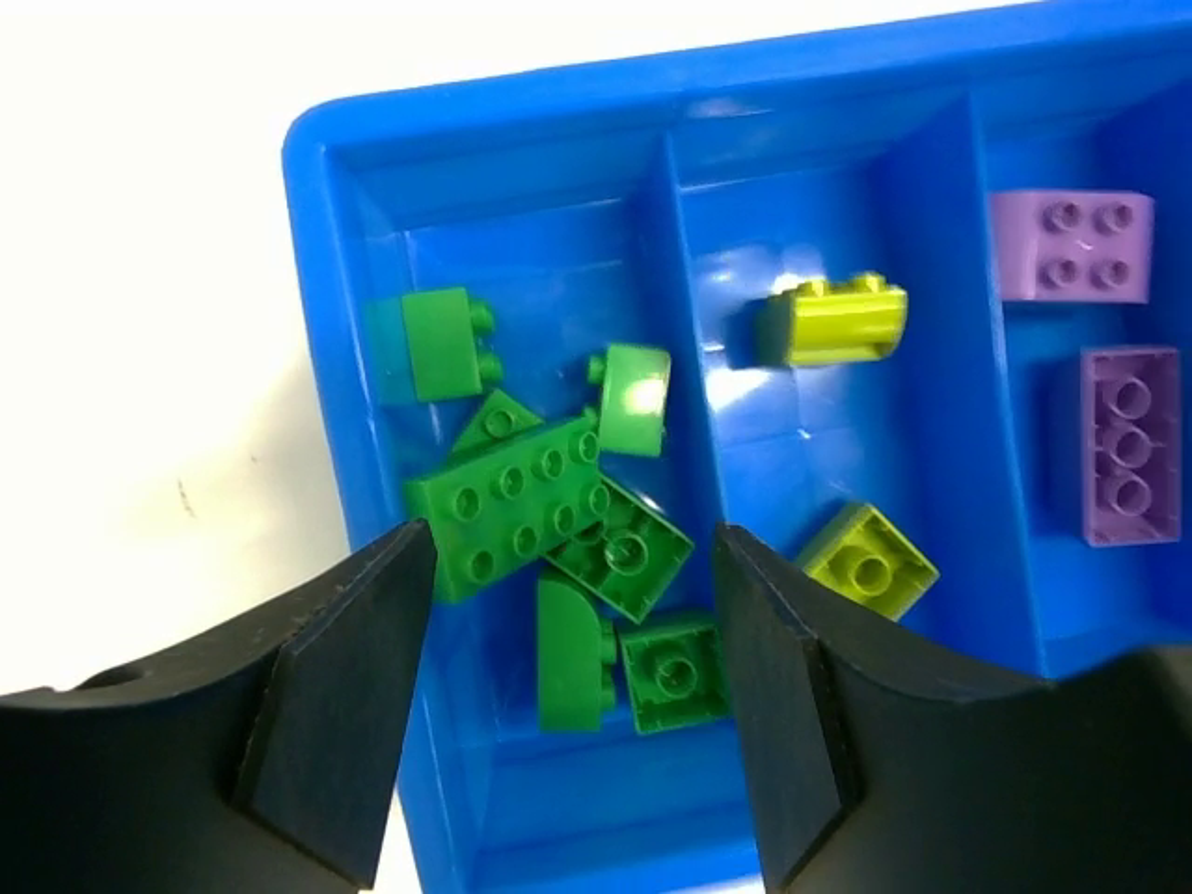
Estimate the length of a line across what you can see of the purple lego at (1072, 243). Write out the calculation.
Actual size ≈ 3.1 cm
Endpoints: (1072, 192), (1072, 300)
Apparent size = 300 - 192 = 108 px
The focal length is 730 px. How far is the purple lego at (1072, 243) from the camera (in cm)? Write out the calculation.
Distance = focal length · actual size / apparent size = 730 · 3.1 / 108 = 21.0 cm
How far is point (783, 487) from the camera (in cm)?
25.1
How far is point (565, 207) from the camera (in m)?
0.240
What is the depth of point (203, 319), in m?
0.241
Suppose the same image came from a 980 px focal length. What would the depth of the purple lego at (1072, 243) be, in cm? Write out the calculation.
Distance = focal length · actual size / apparent size = 980 · 3.1 / 108 = 28.1 cm
